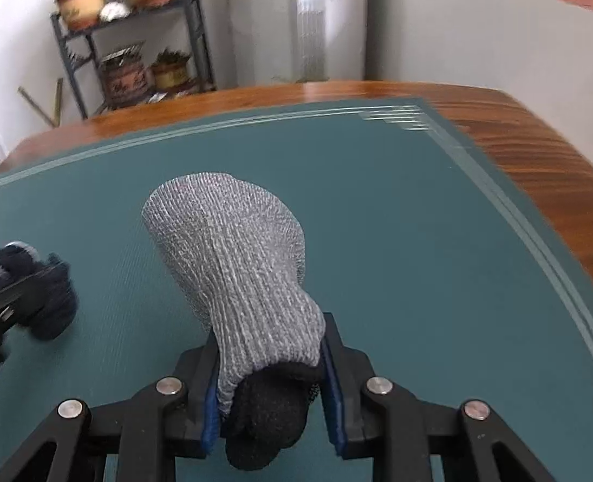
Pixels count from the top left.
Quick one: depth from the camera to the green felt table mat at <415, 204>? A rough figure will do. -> Approximately 0.27 m
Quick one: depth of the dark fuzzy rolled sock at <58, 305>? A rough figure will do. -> Approximately 0.15 m
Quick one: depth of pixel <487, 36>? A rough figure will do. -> Approximately 0.52 m
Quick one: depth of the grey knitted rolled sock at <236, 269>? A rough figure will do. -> Approximately 0.11 m
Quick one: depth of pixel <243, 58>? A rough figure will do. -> Approximately 1.18 m
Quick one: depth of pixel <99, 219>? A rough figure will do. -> Approximately 0.28 m
